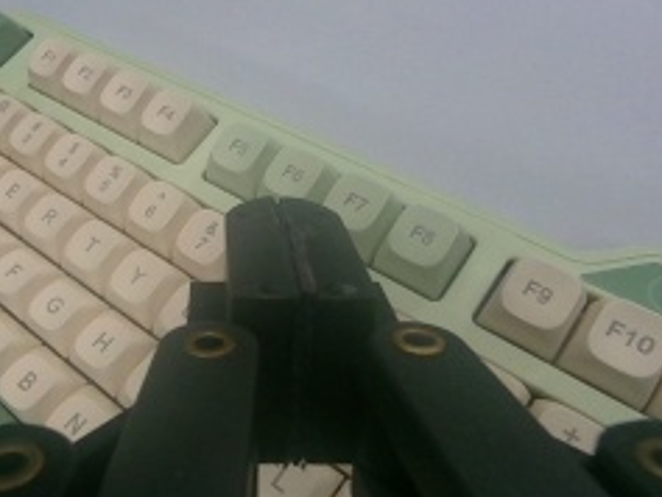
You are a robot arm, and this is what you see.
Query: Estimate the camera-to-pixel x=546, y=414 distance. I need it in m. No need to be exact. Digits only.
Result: 0.13
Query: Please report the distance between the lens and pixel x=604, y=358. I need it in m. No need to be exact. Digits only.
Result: 0.13
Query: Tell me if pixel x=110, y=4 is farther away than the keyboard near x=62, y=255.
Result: yes
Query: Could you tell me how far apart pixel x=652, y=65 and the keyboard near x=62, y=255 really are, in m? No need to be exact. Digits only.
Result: 0.21
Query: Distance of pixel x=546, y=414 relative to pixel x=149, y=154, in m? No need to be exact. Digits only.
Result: 0.13
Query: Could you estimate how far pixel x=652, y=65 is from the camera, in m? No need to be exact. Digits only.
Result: 0.23
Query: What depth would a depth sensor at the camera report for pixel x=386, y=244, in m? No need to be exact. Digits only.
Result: 0.15
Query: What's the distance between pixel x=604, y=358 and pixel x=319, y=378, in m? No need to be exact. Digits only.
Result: 0.08
